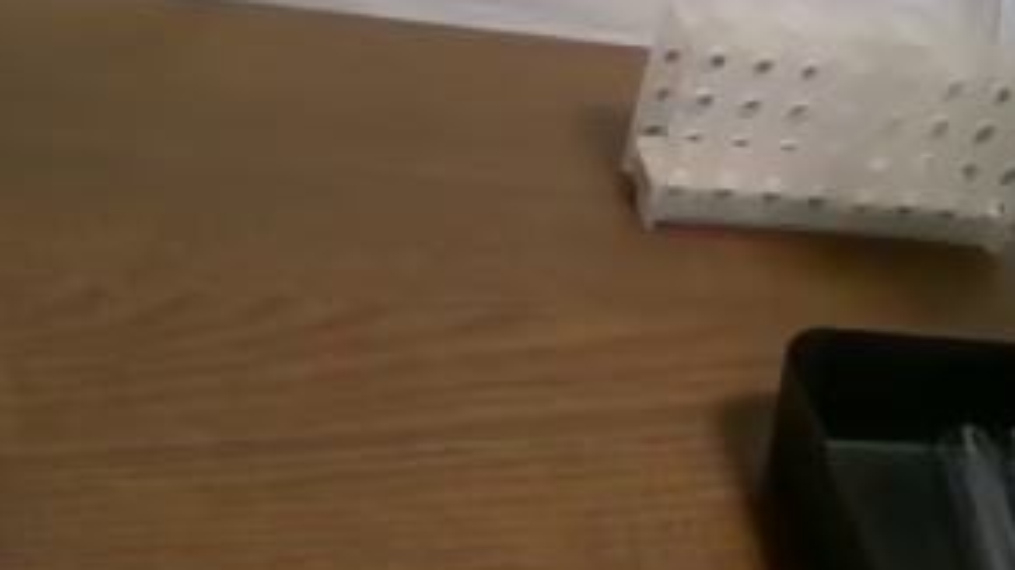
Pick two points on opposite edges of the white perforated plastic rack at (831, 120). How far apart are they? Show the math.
Physical size ≈ 10.1 cm
Edges: (842, 229), (858, 12)
Size in the image = √((858 − 842)² + (229 − 12)²) = 218 px
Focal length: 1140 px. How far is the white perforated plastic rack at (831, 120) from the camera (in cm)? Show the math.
Depth = focal length × physical size / size in the image = 1140 × 10.1 / 218 = 52.8 cm
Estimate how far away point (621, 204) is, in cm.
51.2
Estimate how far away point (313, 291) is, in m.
0.418
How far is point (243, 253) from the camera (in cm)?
42.9
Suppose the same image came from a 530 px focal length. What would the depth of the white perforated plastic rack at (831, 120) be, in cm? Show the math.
Depth = focal length × physical size / size in the image = 530 × 10.1 / 218 = 24.6 cm
